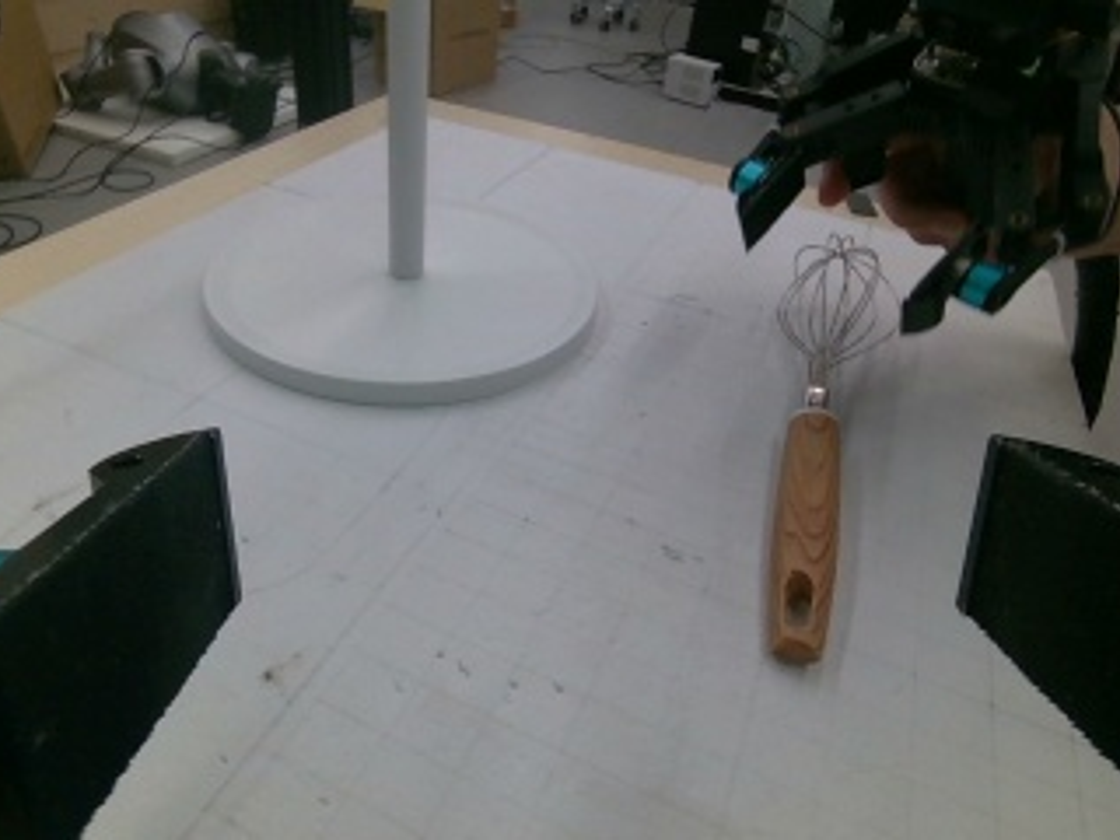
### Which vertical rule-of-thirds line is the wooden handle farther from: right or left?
left

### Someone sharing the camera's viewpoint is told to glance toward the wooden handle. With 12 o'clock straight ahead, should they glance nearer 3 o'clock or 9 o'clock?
3 o'clock

